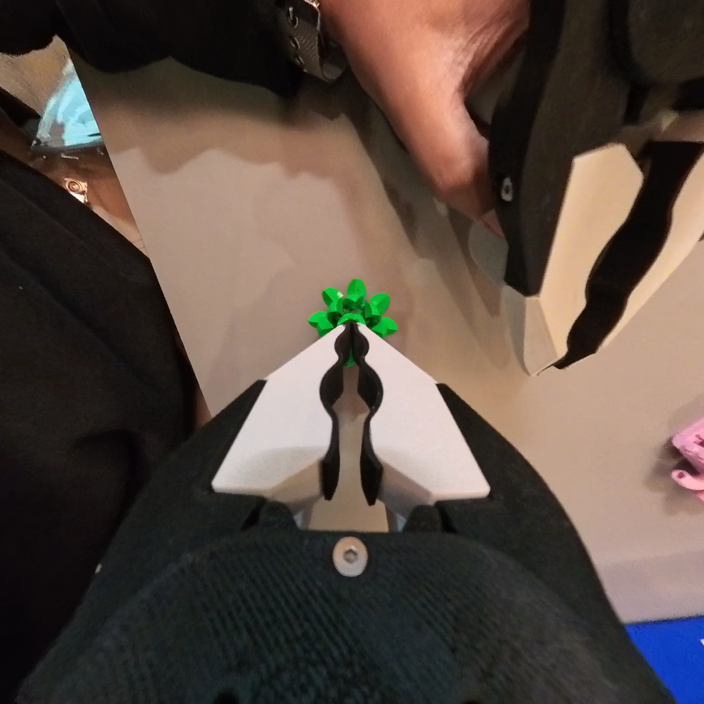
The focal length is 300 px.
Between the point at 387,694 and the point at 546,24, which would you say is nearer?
the point at 387,694

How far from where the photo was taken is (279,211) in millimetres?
176

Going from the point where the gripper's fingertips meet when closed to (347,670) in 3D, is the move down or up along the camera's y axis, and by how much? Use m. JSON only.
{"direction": "down", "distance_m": 0.056}

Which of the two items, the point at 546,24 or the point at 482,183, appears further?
the point at 482,183

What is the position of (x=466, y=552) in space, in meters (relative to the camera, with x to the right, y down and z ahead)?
(0.019, 0.034, 0.050)

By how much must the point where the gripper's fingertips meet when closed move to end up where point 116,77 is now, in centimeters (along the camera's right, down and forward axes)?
(-13.1, -13.9, 1.2)

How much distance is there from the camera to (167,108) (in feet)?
0.547

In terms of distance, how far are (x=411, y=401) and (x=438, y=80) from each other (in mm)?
103

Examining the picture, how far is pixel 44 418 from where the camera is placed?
6.08 inches

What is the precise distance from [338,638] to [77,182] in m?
0.307

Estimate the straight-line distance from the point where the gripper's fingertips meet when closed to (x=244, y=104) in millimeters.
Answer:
136

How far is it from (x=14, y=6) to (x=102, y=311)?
137 millimetres

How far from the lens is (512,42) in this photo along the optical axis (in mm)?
90

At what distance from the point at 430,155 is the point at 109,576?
0.135 metres

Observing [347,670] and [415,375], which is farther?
[415,375]

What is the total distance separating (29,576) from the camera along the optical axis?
154 millimetres

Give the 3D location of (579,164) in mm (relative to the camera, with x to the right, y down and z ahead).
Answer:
(56, -46, 73)

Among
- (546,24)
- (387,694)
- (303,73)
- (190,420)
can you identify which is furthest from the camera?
(190,420)

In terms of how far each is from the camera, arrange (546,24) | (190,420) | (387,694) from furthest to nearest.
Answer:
(190,420) > (546,24) > (387,694)

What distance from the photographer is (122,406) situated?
18.3cm

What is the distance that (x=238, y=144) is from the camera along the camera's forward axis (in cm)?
16.9

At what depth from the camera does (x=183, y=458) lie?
2.78 inches

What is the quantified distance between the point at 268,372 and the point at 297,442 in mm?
138

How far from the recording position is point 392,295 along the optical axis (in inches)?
7.24

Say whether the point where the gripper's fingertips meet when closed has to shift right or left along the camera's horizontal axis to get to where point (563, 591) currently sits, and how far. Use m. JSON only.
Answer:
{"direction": "right", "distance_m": 0.035}

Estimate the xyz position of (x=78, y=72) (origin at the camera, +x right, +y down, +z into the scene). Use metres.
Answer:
(-0.153, -0.156, 0.165)

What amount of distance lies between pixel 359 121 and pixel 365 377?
0.478ft
